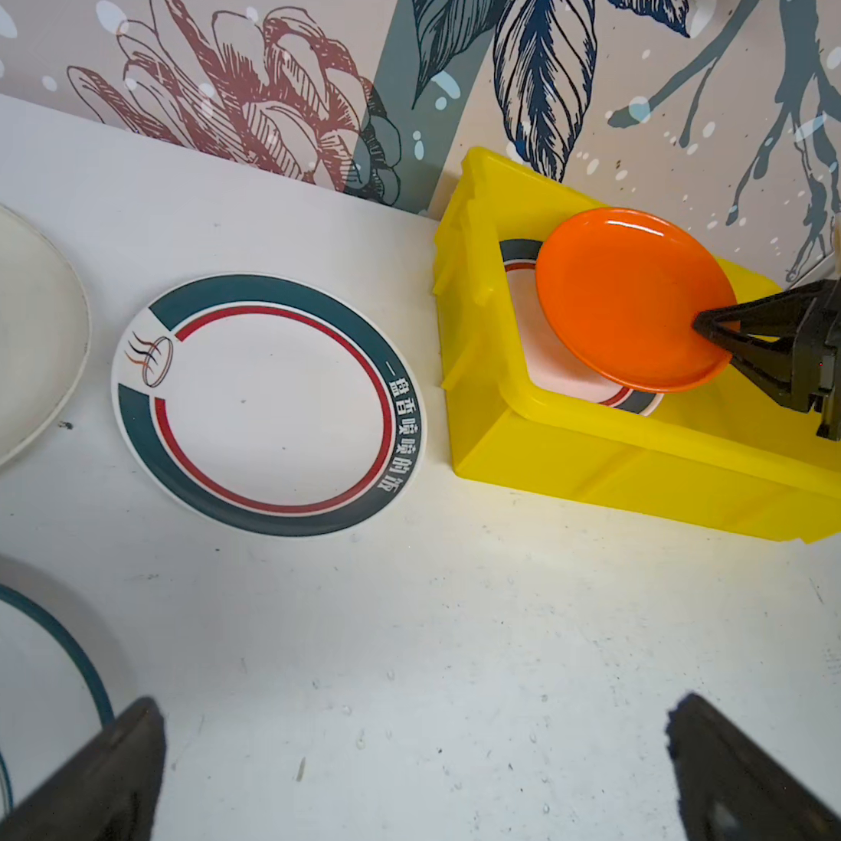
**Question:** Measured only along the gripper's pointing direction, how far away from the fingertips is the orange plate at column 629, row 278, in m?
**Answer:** 0.343

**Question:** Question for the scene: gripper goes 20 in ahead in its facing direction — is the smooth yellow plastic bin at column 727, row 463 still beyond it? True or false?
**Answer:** false

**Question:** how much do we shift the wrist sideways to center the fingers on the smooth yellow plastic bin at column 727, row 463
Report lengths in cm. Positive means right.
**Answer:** 19.9

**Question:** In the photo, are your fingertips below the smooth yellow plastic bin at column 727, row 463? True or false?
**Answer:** true

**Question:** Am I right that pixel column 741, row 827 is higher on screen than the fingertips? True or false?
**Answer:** false

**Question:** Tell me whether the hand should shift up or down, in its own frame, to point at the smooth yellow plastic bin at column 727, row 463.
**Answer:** down

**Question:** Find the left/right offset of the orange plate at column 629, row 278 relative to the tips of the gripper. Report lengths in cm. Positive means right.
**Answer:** 17.2

